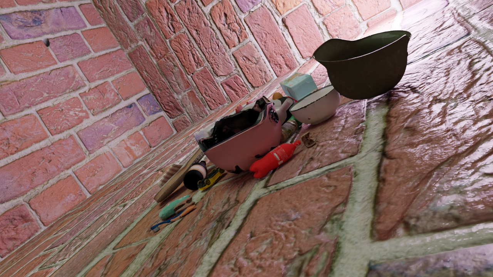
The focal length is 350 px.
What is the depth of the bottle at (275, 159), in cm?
85.7
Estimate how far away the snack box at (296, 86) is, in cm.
115.0
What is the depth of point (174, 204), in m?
0.98
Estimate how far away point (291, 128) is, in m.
1.04
